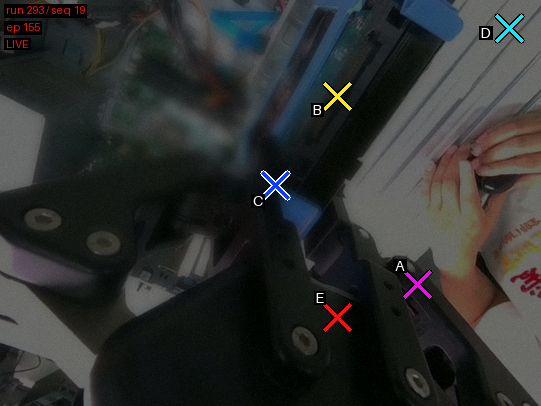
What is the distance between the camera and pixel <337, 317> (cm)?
Roughly 7.9 cm.
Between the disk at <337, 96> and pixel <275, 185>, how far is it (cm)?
roughly 3.8 cm
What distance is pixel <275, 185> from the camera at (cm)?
12.1 cm, roughly.
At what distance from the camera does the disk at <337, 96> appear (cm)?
Looks like 11.7 cm.
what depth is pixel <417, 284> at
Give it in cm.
That's 10.7 cm.
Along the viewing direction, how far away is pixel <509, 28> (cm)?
Roughly 39.4 cm from the viewpoint.
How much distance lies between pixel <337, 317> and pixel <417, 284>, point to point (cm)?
Around 4.3 cm.
